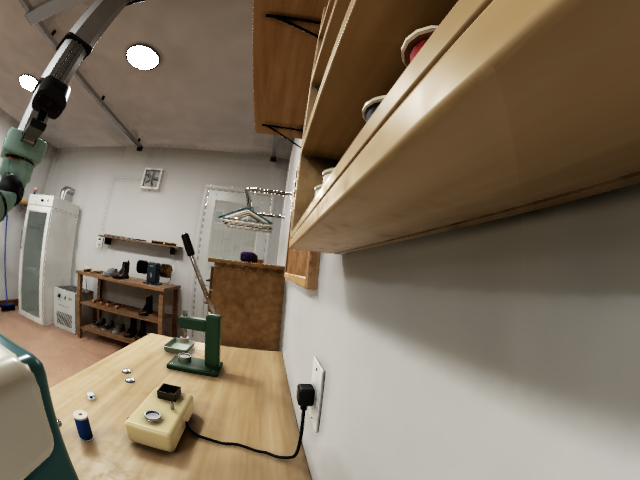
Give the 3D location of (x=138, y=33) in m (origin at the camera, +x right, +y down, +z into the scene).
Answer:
(-1.215, -1.382, 1.009)

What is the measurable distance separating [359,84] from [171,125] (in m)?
2.901

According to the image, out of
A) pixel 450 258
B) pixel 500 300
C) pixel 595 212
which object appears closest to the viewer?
pixel 595 212

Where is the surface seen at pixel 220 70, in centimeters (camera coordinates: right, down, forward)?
(-74.5, -126.9, 153.4)

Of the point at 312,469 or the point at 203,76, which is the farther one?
the point at 203,76

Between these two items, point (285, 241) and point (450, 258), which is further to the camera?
point (285, 241)

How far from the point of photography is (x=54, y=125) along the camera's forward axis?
179.7cm

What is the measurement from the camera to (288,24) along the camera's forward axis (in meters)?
0.562

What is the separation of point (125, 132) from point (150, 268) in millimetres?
1594

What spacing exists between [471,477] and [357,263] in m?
0.229

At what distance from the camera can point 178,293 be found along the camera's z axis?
2661mm

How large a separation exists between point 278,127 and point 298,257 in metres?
0.768

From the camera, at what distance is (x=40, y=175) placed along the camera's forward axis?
214.8 cm

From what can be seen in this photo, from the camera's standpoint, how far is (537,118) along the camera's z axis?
1.18 inches

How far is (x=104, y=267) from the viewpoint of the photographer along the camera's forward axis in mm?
2489

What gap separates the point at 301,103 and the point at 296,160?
69.1cm

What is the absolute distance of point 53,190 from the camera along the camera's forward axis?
2.351 m

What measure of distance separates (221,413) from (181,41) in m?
2.006

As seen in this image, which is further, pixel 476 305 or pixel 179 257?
pixel 179 257

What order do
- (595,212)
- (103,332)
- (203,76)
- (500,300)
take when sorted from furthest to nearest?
(103,332) → (203,76) → (500,300) → (595,212)

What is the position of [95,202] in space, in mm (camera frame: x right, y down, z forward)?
(-3053, -510, 2531)

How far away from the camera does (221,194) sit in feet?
9.579

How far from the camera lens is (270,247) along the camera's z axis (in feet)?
9.746
